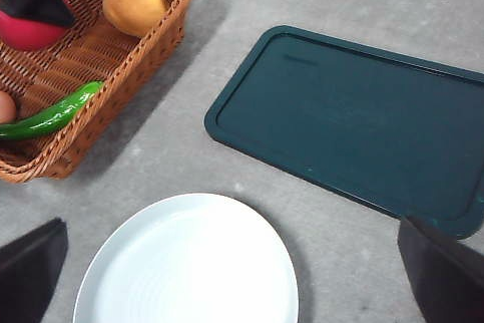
**When a scanner sweeps this picture from top to bottom, does it reach the tomato at pixel (22, 25) earlier than the green pepper at pixel (35, 119)?**
Yes.

**After mirroring the image top-to-bottom, which would appear higher, the tomato at pixel (22, 25) or the green pepper at pixel (35, 119)?**
The green pepper.

